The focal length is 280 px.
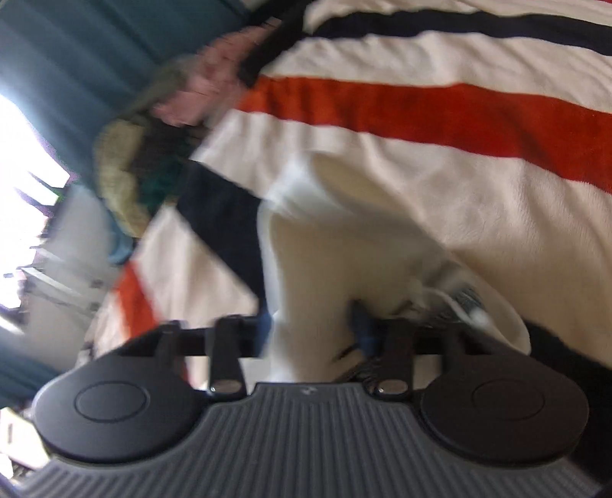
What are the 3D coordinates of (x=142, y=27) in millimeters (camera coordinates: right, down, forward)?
(-930, -1160, 1014)

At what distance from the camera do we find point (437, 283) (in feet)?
0.41

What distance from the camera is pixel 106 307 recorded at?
450 mm

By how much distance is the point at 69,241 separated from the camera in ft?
3.73

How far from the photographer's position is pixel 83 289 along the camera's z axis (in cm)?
115.6

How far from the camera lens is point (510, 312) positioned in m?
0.12

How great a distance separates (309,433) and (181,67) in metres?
1.46

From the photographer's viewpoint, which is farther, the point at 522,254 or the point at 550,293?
the point at 522,254

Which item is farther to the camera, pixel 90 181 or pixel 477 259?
pixel 90 181

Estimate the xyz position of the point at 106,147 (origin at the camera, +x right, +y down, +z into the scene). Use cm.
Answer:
(-95.3, -42.9, 101.5)

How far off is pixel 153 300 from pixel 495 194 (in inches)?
16.63

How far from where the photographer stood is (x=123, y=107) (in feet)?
3.63

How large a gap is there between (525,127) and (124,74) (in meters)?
1.65

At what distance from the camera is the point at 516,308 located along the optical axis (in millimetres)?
127

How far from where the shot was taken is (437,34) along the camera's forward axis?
0.917 ft

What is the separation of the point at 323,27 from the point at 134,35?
52.00 inches

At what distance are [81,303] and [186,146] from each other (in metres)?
1.06

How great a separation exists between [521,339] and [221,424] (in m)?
0.14

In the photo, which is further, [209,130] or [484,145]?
[209,130]

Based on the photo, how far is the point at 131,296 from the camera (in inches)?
15.94

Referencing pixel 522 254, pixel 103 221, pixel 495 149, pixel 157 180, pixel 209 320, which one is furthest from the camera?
pixel 103 221

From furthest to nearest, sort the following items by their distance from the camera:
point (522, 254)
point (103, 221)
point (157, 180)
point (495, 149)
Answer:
point (103, 221), point (157, 180), point (495, 149), point (522, 254)

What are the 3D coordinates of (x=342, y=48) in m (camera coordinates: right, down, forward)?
(0.048, -0.308, 0.382)
